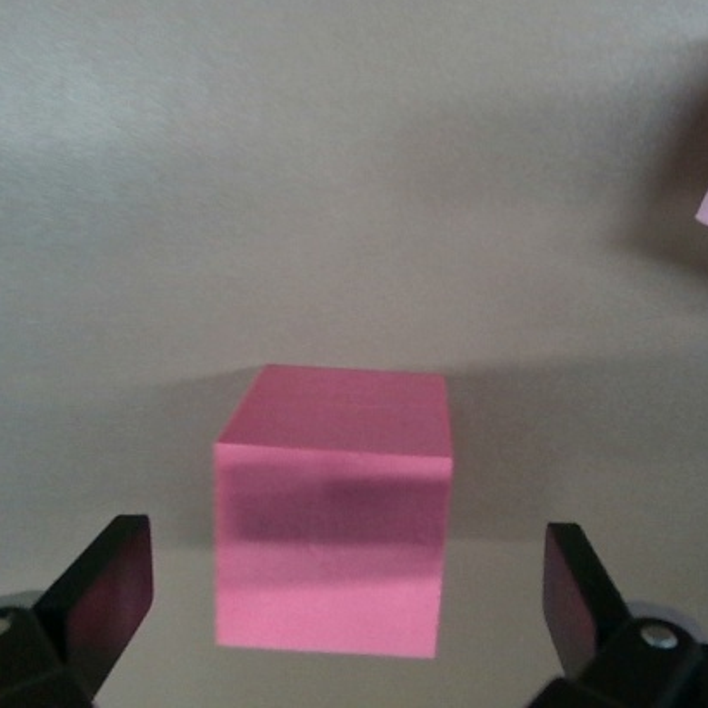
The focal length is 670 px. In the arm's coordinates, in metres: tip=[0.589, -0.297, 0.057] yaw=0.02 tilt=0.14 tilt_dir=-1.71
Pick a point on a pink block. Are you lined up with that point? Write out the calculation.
Pink block: pixel (334, 456)
Where the gripper would land: (350, 539)
Offset right in the picture ≈ -0.004 m
Offset up in the picture ≈ 0.023 m
Picture right, in the arm's axes = (cos(yaw), sin(yaw)) = (cos(0.02), sin(0.02)) = (1.000, 0.020)
Picture up, in the arm's axes = (-sin(yaw), cos(yaw)) = (-0.020, 1.000)
Move = offset right * picture right + offset up * picture up = -0.004 * (1.000, 0.020) + 0.023 * (-0.020, 1.000) = (-0.004, 0.023) m
Target = tip + move = (0.589, -0.297) + (-0.004, 0.023) = (0.585, -0.274) m
Distance to move = sqrt((-0.004)^2 + 0.023^2) = 0.023 m
Lined up (within 0.02 m)? 0.023 >= 0.02, so no
